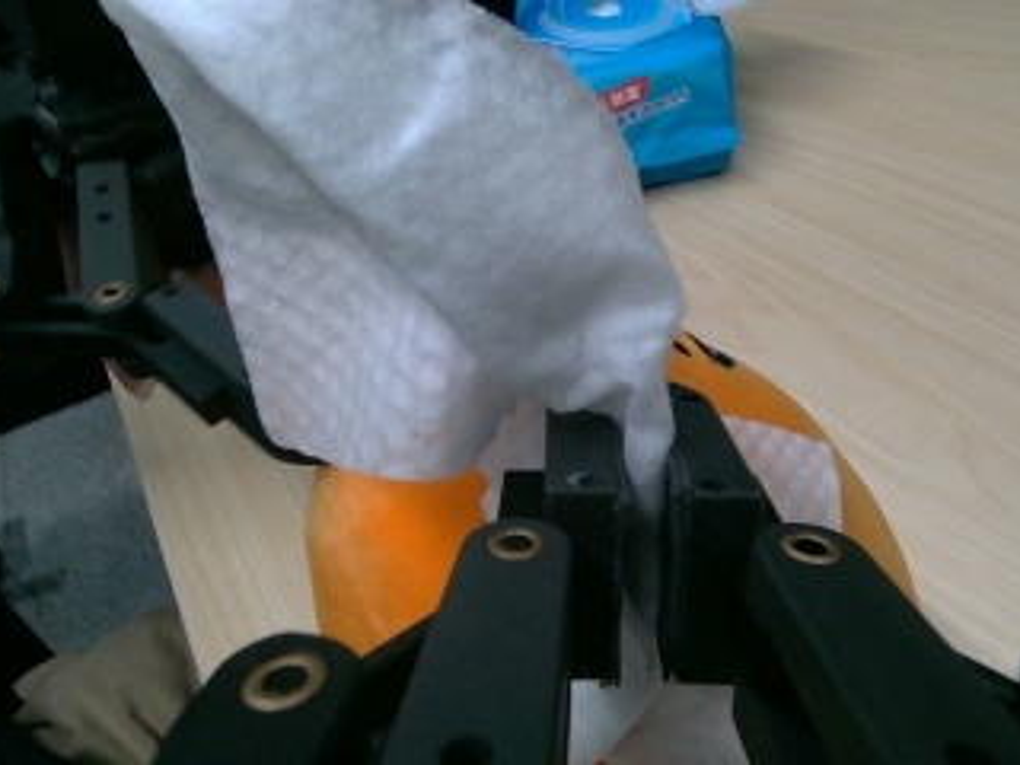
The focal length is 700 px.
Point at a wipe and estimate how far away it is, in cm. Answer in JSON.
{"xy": [406, 240], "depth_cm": 7.5}
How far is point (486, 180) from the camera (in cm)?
7.4
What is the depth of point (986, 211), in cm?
30.7
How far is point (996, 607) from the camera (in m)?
0.195
